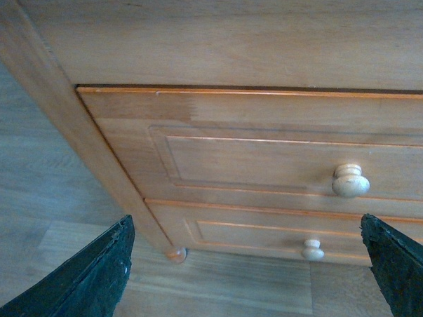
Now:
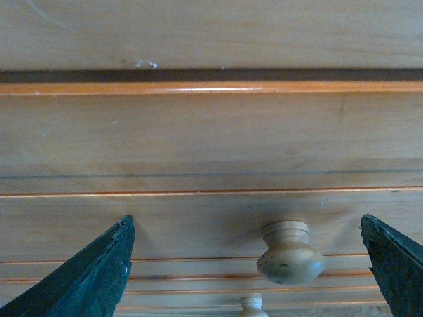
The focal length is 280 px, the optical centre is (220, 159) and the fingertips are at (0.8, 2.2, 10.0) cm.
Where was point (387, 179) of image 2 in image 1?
[404, 140]
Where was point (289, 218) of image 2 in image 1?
[351, 162]
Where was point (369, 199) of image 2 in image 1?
[395, 152]
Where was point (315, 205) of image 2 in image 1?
[366, 153]
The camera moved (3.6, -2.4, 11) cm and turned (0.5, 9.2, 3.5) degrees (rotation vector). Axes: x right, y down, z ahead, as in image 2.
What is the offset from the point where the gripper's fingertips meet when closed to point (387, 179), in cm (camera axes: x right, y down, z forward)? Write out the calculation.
Same point in image 1: (404, 140)
Lens distortion: small
Without the rotation = (404, 140) rotated by (-0.5, -9.2, -3.5) degrees = (344, 135)
Shift in y = 135 − 179 = -44 px
Pixels from centre = 135 − 159 = -24 px
Depth = (focal length × move down − pixels from centre × move ahead) ÷ shift = (280 × (-2.4) − (-24) × 11) ÷ (-44) = (-672 − (-264)) ÷ (-44) = -408 ÷ (-44) = 9.3 cm
Right of the camera = (x − centre x) × depth ÷ focal length = (387 − 220) × 9.3 ÷ 280 = 5.5 cm
Down from the camera = (y − centre y) × depth ÷ focal length = (179 − 159) × 9.3 ÷ 280 = 0.7 cm
Offset = (right, down, depth) − fingertips = (5.5, 0.7, 9.3) − (0.8, 2.2, 10.0) = (4.7, -1.5, -0.7) cm
Is that point where the fingertips would close? no
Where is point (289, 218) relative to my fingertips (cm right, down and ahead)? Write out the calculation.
Same point in image 1: (351, 162)
Lens distortion: small
Without the rotation = (351, 162) rotated by (-0.5, -9.2, -3.5) degrees = (300, 158)
Shift in y = 158 − 218 = -60 px
Pixels from centre = 158 − 159 = -1 px
Depth = (focal length × move down − pixels from centre × move ahead) ÷ shift = (280 × (-2.4) − (-1) × 11) ÷ (-60) = (-672 − (-11)) ÷ (-60) = -661 ÷ (-60) = 11.0 cm
Right of the camera = (x − centre x) × depth ÷ focal length = (289 − 220) × 11.0 ÷ 280 = 2.7 cm
Down from the camera = (y − centre y) × depth ÷ focal length = (218 − 159) × 11.0 ÷ 280 = 2.3 cm
Offset = (right, down, depth) − fingertips = (2.7, 2.3, 11.0) − (0.8, 2.2, 10.0) = (1.9, 0.1, 1.0) cm
Is that point where the fingertips would close? maybe
